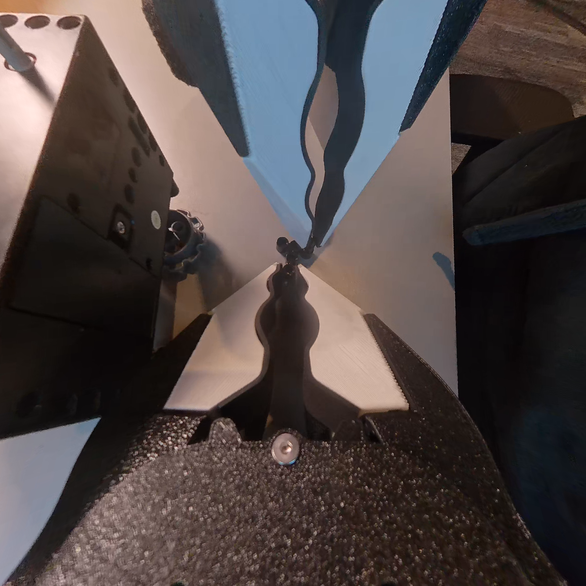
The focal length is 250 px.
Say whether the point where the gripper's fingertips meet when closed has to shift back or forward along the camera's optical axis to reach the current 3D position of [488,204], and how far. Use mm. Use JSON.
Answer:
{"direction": "forward", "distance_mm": 25}

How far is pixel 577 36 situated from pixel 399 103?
2424mm

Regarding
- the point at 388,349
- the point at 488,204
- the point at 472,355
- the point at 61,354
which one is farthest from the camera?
the point at 488,204

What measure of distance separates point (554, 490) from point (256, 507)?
0.148 meters

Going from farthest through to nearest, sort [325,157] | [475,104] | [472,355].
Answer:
[475,104] → [472,355] → [325,157]

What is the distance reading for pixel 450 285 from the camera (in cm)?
16.4

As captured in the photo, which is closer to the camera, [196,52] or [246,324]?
[196,52]

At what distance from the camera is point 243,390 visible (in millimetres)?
68

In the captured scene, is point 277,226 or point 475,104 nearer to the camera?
point 277,226

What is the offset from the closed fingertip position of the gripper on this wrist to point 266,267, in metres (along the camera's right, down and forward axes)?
(-0.017, -0.002, 0.002)

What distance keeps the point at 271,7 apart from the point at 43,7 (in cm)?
26.4

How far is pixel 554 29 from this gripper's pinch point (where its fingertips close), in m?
2.372

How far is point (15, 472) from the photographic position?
4.58 inches

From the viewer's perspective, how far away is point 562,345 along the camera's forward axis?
11.0cm

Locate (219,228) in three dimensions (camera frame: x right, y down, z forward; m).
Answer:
(-0.047, -0.041, 0.157)

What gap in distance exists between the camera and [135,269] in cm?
8.5

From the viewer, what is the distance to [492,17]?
133.4 cm

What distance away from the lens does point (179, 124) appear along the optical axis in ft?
0.566

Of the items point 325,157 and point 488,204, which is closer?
point 325,157

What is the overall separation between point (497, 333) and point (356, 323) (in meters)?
0.101

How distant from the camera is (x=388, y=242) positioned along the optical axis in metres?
0.168

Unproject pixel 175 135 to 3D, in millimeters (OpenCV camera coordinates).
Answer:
(-82, -109, 170)

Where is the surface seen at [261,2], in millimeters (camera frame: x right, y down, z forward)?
(-7, -67, 57)

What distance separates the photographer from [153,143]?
101 mm

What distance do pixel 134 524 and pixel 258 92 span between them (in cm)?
10.3

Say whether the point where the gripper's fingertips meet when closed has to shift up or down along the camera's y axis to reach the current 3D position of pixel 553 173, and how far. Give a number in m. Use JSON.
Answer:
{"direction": "up", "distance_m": 0.058}

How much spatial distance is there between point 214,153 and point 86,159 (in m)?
0.121
